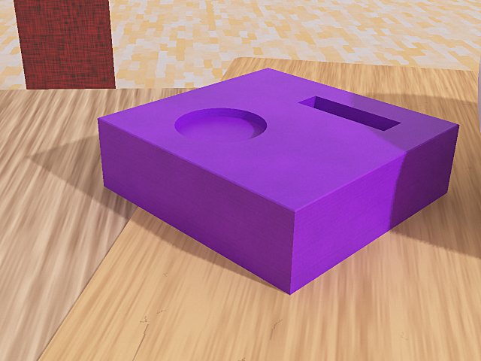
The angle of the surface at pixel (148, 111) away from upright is 90°.
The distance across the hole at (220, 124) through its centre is 0.04 m.
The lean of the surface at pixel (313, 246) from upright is 0°.
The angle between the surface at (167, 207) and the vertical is 0°.
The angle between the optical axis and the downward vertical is 63°.
